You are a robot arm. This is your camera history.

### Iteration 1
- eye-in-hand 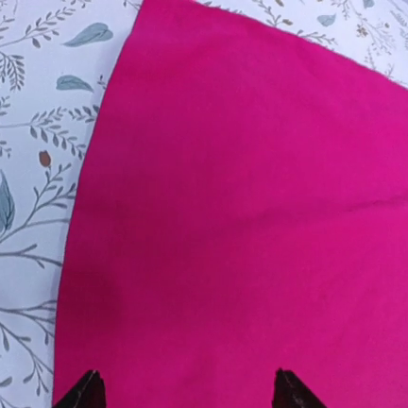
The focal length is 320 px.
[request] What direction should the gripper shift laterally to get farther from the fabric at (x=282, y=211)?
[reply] left
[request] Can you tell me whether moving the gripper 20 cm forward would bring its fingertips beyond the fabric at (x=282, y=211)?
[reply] Yep

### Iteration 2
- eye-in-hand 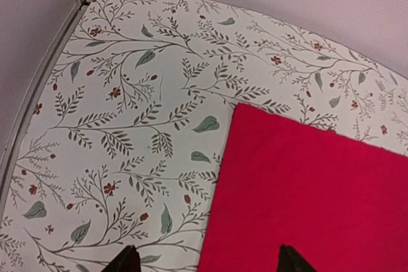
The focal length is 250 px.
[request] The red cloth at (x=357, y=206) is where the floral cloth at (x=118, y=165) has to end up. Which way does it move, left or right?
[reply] right
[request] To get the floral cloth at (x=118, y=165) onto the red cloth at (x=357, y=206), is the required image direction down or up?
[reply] down
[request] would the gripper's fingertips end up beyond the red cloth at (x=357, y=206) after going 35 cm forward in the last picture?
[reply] Yep
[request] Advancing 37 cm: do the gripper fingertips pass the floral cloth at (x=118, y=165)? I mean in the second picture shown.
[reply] Yep
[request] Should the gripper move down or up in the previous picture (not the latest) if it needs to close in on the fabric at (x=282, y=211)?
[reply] up
